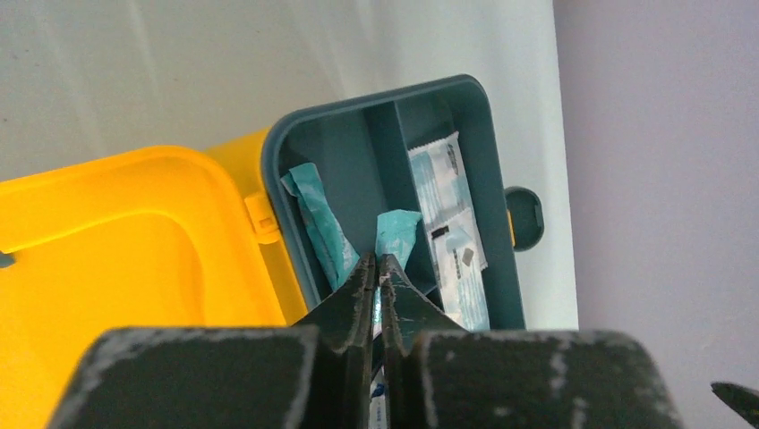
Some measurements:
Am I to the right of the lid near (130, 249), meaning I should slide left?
yes
